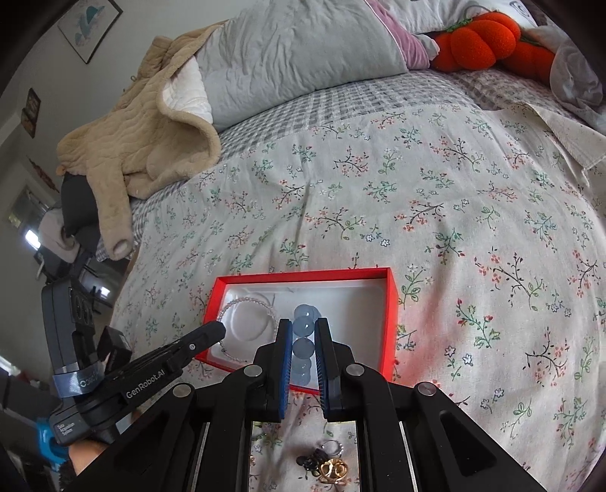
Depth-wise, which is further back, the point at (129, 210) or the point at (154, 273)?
The point at (129, 210).
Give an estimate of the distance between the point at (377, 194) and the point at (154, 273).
Approx. 443mm.
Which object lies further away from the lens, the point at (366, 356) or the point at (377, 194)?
The point at (377, 194).
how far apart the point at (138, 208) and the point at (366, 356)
Approx. 964mm.
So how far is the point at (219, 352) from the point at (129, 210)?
Approx. 818mm.
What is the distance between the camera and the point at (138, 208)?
Approx. 742mm.
